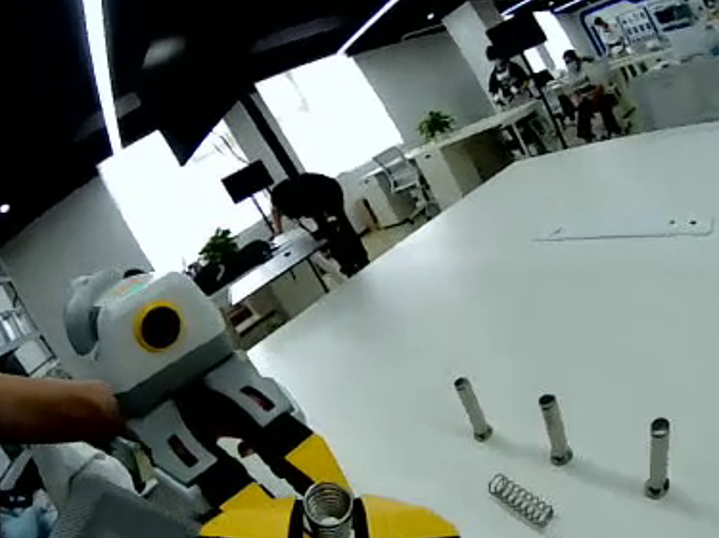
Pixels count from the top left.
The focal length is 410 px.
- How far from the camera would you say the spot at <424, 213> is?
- Roughly 4595 mm from the viewpoint.
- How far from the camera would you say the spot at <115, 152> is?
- Roughly 3880 mm from the viewpoint.
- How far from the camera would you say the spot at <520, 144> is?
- Roughly 3704 mm from the viewpoint.
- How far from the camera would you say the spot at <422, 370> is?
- Roughly 441 mm from the viewpoint.
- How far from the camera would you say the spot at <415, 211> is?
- Roughly 4709 mm from the viewpoint.
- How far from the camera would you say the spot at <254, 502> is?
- Roughly 143 mm from the viewpoint.
